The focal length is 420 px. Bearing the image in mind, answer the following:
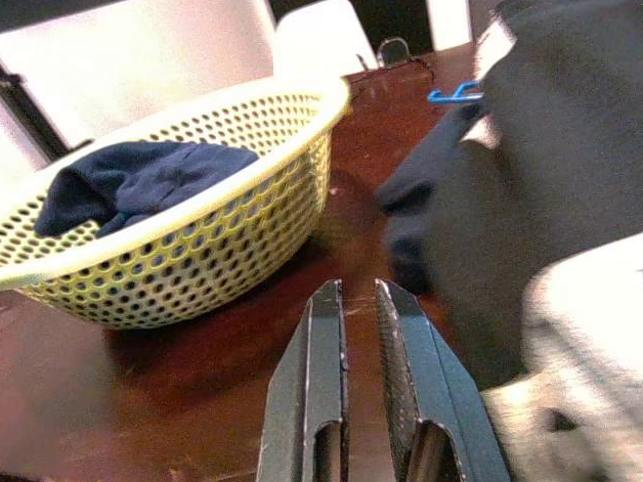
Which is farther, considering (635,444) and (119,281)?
(119,281)

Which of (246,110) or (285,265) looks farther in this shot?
(246,110)

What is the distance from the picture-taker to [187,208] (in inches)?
7.21

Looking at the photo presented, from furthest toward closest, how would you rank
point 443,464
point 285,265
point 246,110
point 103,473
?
1. point 246,110
2. point 285,265
3. point 103,473
4. point 443,464

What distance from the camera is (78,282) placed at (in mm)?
199

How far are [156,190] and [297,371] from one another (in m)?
0.26

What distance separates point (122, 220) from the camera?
0.32 meters

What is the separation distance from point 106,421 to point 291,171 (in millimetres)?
159

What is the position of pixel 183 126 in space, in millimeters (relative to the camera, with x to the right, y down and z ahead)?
(-133, -111, 400)

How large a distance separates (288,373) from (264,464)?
0.01 m

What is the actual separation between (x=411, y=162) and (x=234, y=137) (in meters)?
0.20

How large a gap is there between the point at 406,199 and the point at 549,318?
144mm

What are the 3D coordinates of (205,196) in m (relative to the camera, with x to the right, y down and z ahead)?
(-0.052, -0.020, 0.186)

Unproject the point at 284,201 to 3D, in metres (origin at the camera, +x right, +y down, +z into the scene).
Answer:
(-0.021, -0.022, 0.232)

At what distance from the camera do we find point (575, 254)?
9.7 centimetres

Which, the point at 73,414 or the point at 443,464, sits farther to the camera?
the point at 73,414

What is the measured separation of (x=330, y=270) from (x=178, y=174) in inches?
5.37

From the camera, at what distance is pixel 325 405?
0.220 feet

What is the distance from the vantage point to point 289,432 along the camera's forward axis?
0.07m

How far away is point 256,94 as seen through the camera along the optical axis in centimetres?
36.8

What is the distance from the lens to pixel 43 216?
291 millimetres

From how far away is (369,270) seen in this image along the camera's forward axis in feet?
0.79

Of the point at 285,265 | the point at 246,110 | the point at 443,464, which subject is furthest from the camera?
the point at 246,110
